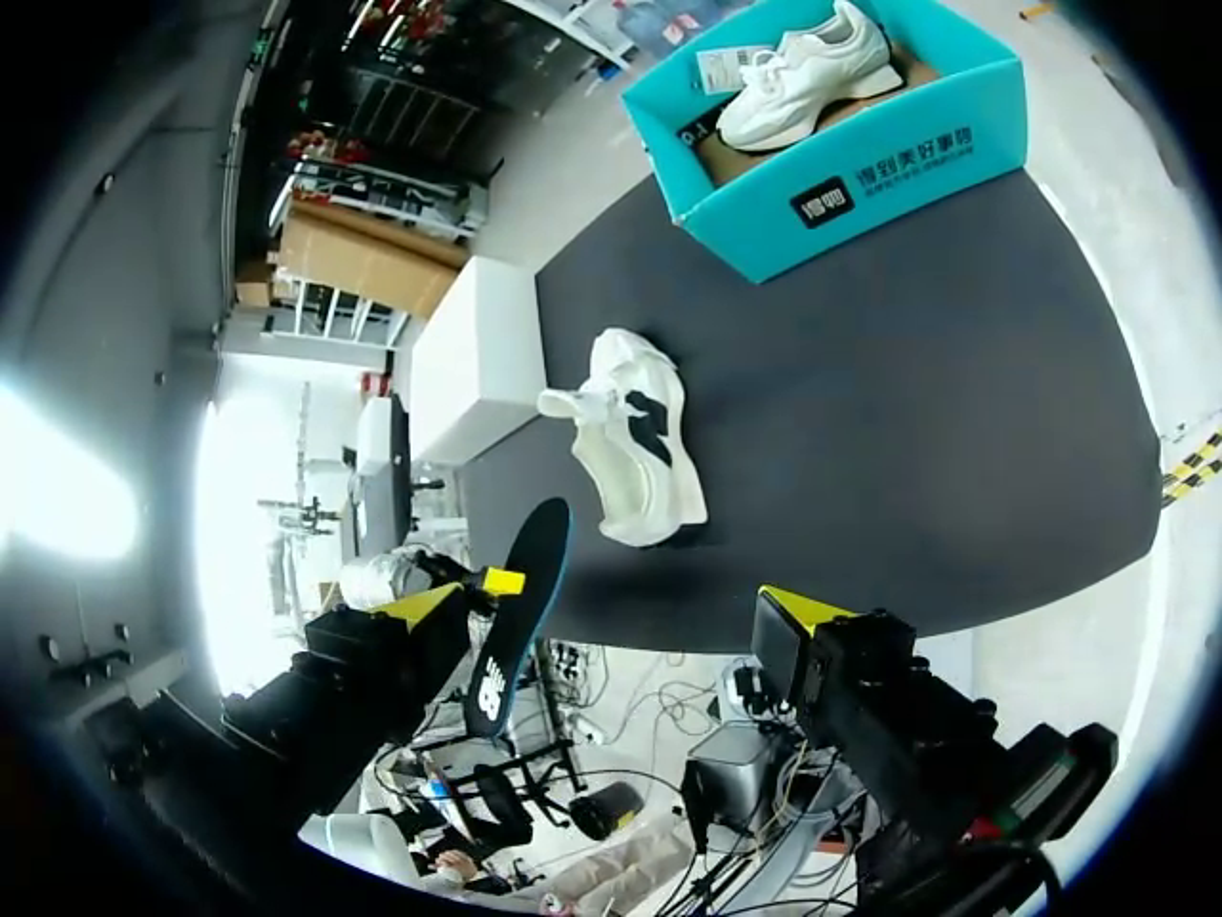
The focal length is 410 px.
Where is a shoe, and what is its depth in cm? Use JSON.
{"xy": [625, 409], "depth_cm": 45.5}
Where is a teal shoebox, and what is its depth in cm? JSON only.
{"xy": [778, 195], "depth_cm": 28.1}
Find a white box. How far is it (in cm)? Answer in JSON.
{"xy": [478, 354], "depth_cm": 61.8}
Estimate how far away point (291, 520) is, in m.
1.29
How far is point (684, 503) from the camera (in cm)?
45.1
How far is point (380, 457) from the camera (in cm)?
161.0
